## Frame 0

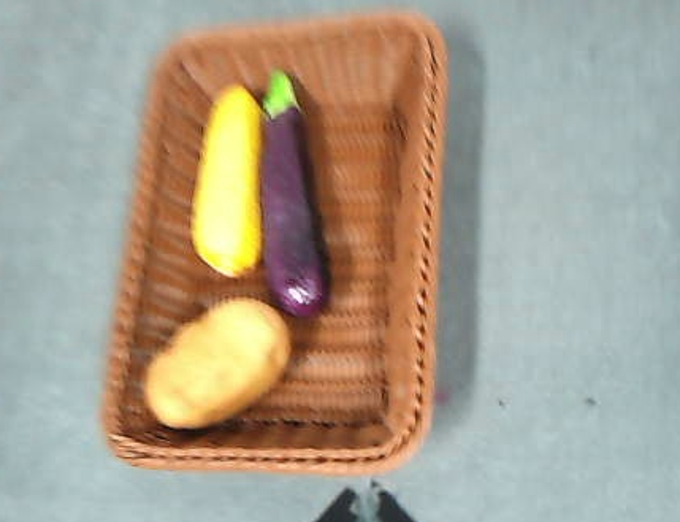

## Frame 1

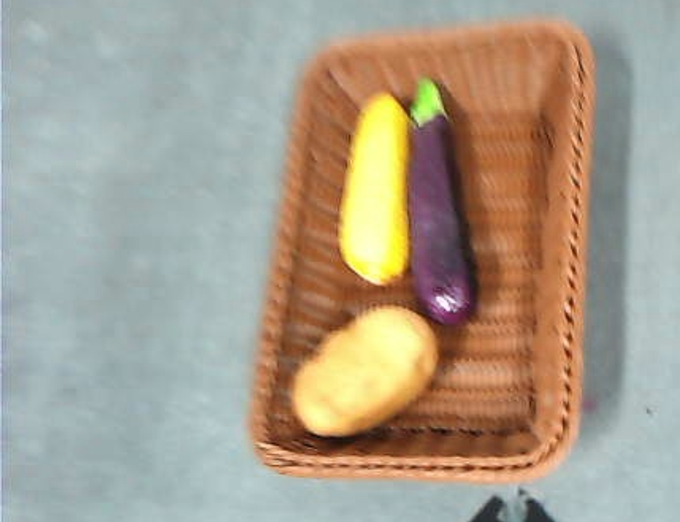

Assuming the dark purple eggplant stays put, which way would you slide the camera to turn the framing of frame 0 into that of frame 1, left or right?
left
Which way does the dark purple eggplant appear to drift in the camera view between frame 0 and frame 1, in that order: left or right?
right
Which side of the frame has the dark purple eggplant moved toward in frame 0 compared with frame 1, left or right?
left
